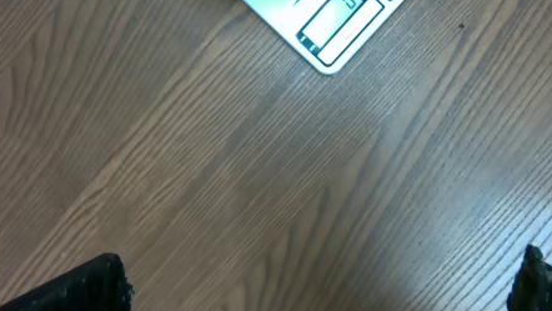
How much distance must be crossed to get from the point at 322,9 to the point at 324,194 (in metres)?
0.16

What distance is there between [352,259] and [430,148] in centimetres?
11.9

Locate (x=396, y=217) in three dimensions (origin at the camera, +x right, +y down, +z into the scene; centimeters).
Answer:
(10.6, 5.5, 34.9)

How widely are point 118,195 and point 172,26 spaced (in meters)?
0.16

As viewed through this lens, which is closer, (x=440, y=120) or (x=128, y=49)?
(x=440, y=120)

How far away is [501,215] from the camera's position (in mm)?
334

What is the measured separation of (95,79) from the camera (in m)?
0.38

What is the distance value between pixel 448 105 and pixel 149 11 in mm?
273

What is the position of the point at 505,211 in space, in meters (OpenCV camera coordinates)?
(0.199, 0.050, 0.333)

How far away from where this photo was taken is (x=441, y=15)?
0.32m

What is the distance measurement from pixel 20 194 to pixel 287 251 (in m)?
0.25

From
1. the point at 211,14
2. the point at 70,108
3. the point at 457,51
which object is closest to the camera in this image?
the point at 457,51

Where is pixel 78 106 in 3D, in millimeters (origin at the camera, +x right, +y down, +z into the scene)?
(-175, -44, 383)

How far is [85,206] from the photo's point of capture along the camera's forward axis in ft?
1.29

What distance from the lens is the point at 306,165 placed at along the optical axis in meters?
0.36

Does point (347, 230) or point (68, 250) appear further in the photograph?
point (68, 250)

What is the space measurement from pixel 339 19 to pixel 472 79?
4.91 inches

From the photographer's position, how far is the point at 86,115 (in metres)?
0.38

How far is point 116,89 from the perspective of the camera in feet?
1.23

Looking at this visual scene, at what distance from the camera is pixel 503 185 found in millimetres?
331

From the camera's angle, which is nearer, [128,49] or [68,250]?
[128,49]

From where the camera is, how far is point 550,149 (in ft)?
1.05

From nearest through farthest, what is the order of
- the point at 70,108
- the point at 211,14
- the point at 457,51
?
1. the point at 457,51
2. the point at 211,14
3. the point at 70,108
